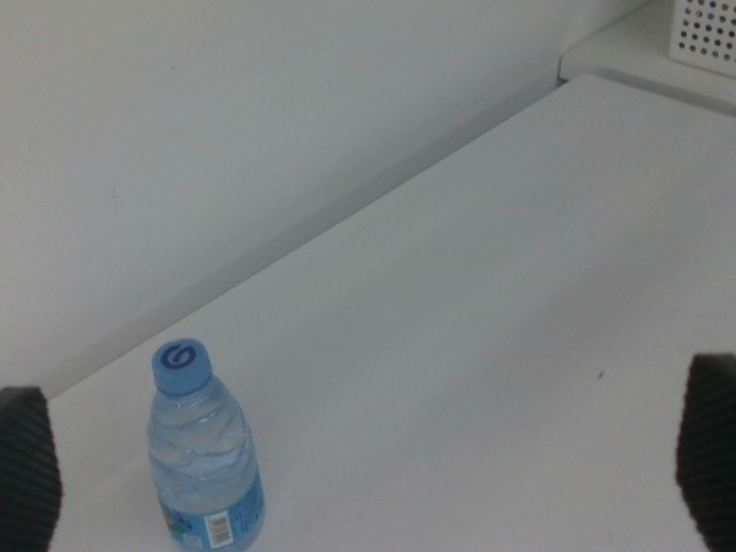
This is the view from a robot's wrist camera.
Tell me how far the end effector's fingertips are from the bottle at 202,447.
about 37 centimetres
